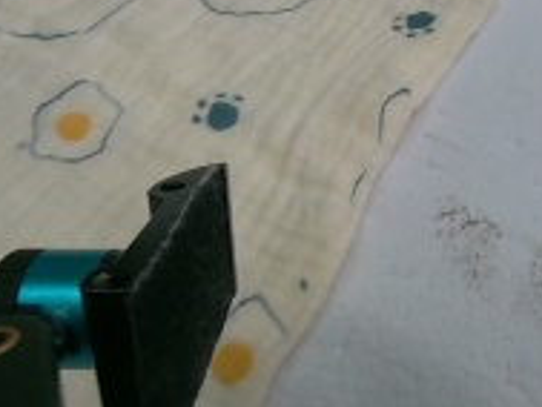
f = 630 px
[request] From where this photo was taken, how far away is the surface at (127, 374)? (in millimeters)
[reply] 73 millimeters
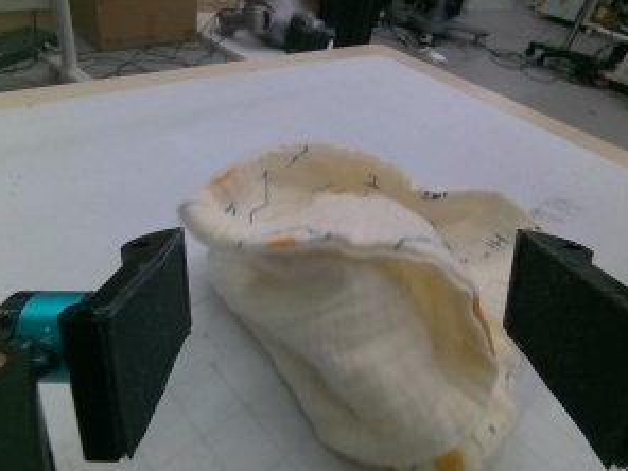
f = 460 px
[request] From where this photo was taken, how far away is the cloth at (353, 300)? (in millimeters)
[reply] 154 millimeters
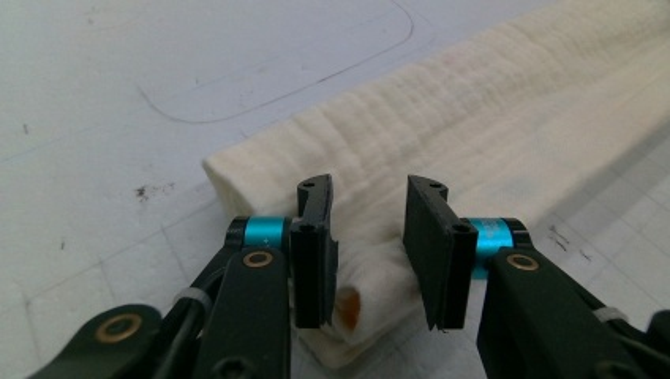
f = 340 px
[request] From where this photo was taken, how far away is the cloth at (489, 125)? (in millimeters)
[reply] 129 millimeters
